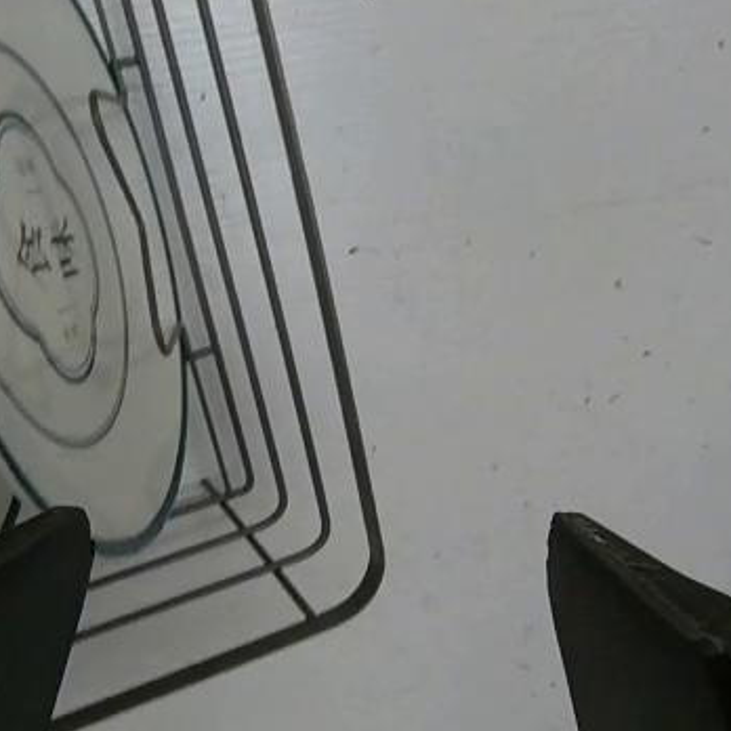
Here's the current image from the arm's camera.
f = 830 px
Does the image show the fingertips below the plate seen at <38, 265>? yes
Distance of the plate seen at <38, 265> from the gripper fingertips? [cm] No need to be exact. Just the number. 14
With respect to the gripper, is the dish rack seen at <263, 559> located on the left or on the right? left
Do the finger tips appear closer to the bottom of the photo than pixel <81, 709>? no
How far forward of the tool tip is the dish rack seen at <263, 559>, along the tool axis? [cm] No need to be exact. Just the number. 12
